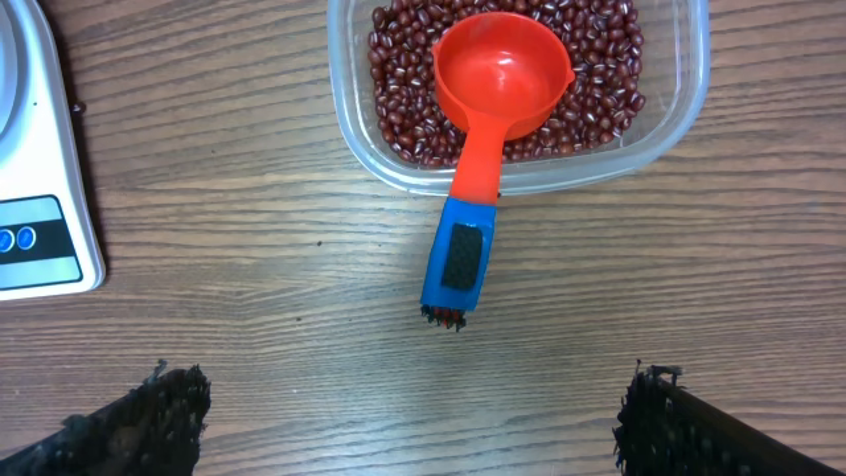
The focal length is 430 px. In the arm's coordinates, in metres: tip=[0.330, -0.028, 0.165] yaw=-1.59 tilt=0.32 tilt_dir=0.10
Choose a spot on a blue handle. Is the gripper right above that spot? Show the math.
Blue handle: pixel (465, 213)
Where the gripper would land: (428, 303)
Offset right in the picture ≈ 0.015 m
Offset up in the picture ≈ 0.035 m
Picture right, in the arm's axes = (cos(yaw), sin(yaw)) = (cos(-1.59), sin(-1.59)) = (-0.019, -1.000)
Picture up, in the arm's axes = (-sin(yaw), cos(yaw)) = (1.000, -0.019)
Move = offset right × picture right + offset up × picture up = 0.015 × (-0.019, -1.000) + 0.035 × (1.000, -0.019) = (0.035, -0.016) m
Target = tip + move = (0.330, -0.028) + (0.035, -0.016) = (0.365, -0.044) m
Length of the move = √(0.035² + (-0.016)²) = 0.038 m
Lined up (within 0.02 m)? 0.038 ≥ 0.02, so no
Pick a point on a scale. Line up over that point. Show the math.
Scale: pixel (50, 258)
Where the gripper would land: (428, 303)
Offset right in the picture ≈ -0.236 m
Offset up in the picture ≈ 0.002 m
Picture right, in the arm's axes = (cos(yaw), sin(yaw)) = (cos(-1.59), sin(-1.59)) = (-0.019, -1.000)
Picture up, in the arm's axes = (-sin(yaw), cos(yaw)) = (1.000, -0.019)
Move = offset right × picture right + offset up × picture up = -0.236 × (-0.019, -1.000) + 0.002 × (1.000, -0.019) = (0.006, 0.236) m
Target = tip + move = (0.330, -0.028) + (0.006, 0.236) = (0.336, 0.208) m
Length of the move = √(0.006² + 0.236²) = 0.236 m
Lined up before the move (within 0.02 m)? 0.236 ≥ 0.02, so no
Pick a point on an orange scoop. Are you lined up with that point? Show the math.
Orange scoop: pixel (504, 72)
Where the gripper would land: (428, 303)
Offset right in the picture ≈ 0.038 m
Offset up in the picture ≈ 0.107 m
Picture right, in the arm's axes = (cos(yaw), sin(yaw)) = (cos(-1.59), sin(-1.59)) = (-0.019, -1.000)
Picture up, in the arm's axes = (-sin(yaw), cos(yaw)) = (1.000, -0.019)
Move = offset right × picture right + offset up × picture up = 0.038 × (-0.019, -1.000) + 0.107 × (1.000, -0.019) = (0.106, -0.040) m
Target = tip + move = (0.330, -0.028) + (0.106, -0.040) = (0.436, -0.068) m
Length of the move = √(0.106² + (-0.040)²) = 0.113 m
Lined up (within 0.02 m)? 0.113 ≥ 0.02, so no
